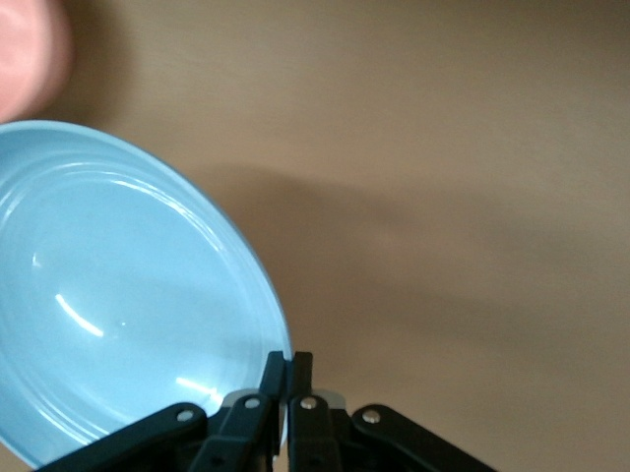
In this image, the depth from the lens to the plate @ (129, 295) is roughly 171 mm.
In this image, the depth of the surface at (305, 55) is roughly 289 mm.
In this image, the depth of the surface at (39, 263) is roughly 170 mm.
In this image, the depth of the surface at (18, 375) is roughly 184 mm.
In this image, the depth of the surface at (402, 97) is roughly 293 mm.
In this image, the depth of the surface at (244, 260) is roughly 152 mm.
